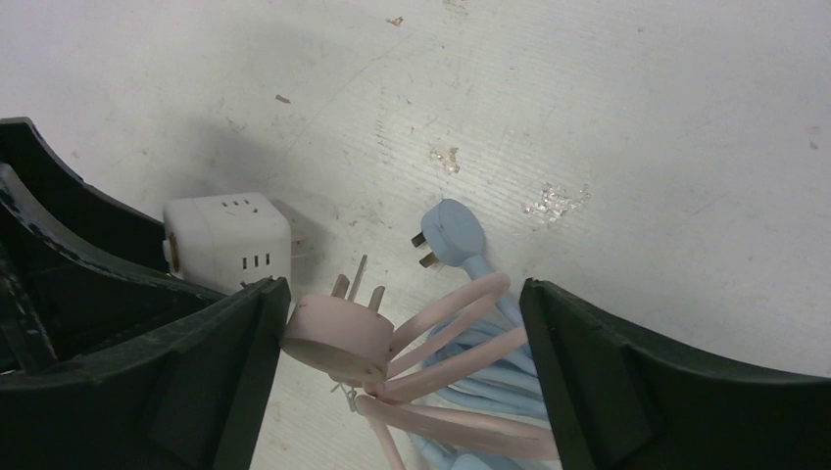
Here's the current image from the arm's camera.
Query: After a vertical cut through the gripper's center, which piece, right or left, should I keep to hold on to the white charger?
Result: left
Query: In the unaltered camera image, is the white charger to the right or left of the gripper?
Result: left
